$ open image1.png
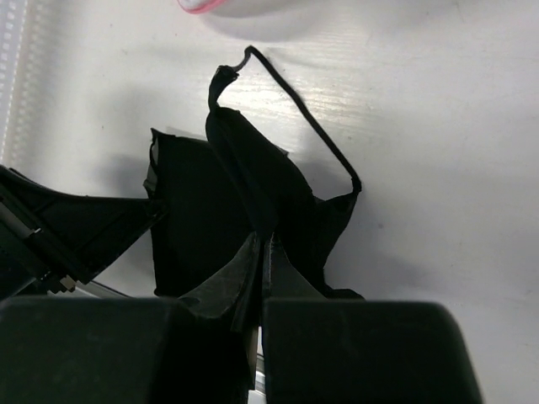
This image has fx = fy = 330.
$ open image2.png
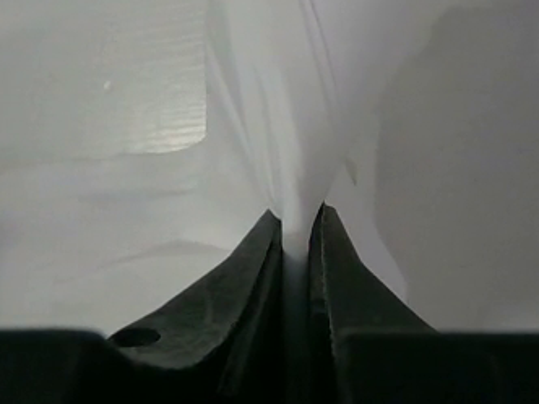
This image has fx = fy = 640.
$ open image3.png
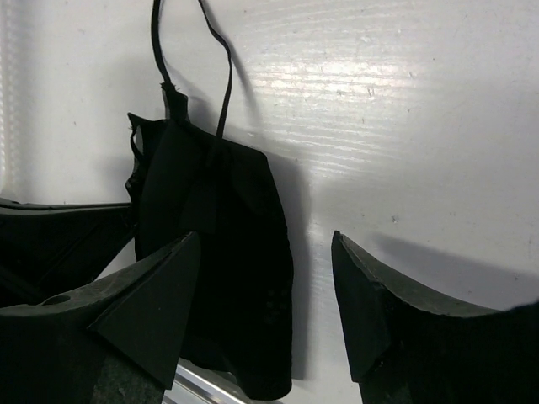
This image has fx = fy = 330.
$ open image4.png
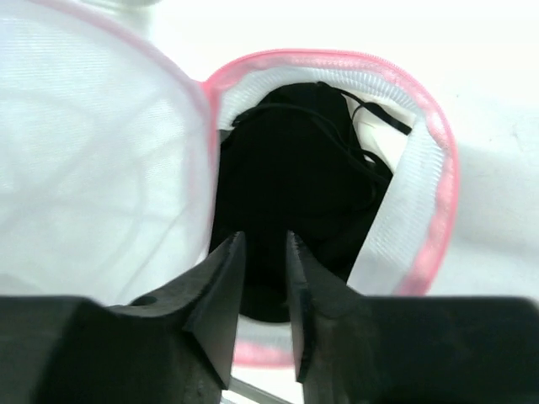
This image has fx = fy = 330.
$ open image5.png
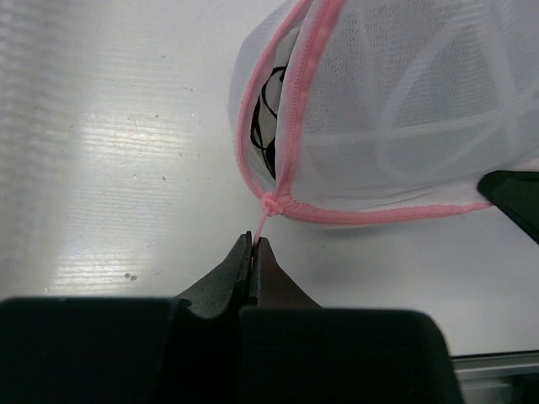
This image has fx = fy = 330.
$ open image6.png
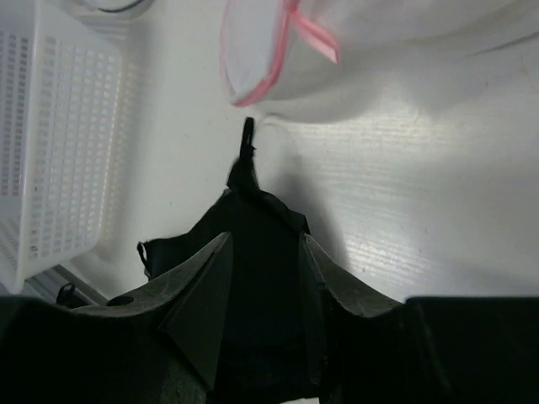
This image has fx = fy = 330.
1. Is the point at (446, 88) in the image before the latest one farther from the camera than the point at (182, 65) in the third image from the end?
no
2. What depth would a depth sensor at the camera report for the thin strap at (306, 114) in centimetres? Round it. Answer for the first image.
26
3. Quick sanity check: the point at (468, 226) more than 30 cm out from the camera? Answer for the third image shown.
no
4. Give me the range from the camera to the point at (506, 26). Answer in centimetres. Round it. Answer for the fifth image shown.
13
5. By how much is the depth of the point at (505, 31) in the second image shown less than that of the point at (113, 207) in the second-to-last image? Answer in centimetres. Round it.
4
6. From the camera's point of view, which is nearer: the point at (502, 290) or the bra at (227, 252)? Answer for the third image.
point at (502, 290)
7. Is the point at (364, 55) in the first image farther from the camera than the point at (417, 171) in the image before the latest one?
yes
